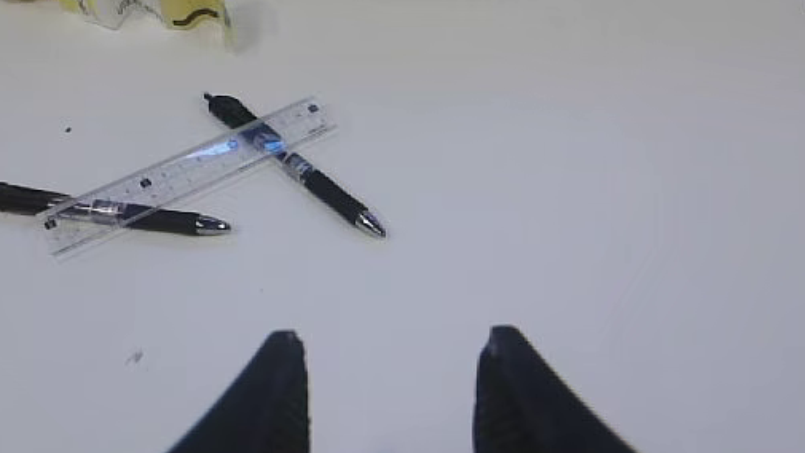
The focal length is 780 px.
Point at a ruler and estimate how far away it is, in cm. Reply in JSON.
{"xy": [158, 185], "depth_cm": 40.9}
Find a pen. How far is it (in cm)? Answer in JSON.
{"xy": [228, 110], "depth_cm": 44.4}
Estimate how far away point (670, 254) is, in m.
0.39
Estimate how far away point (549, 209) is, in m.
0.40
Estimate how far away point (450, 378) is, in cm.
34.8
